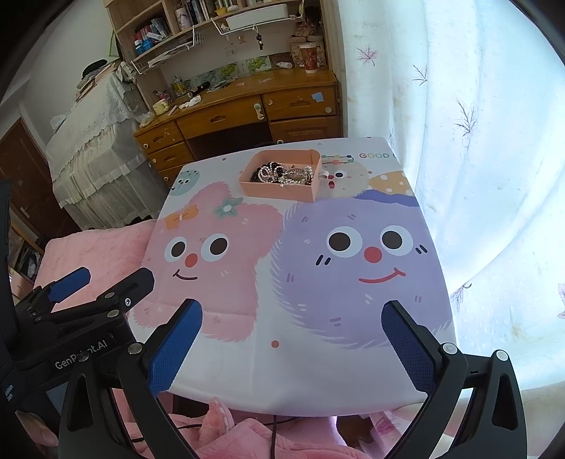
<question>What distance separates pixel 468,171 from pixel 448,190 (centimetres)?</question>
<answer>7.1 centimeters</answer>
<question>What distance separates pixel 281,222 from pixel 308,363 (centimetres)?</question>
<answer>27.8 centimeters</answer>
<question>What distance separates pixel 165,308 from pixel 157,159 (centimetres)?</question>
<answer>120.1 centimeters</answer>
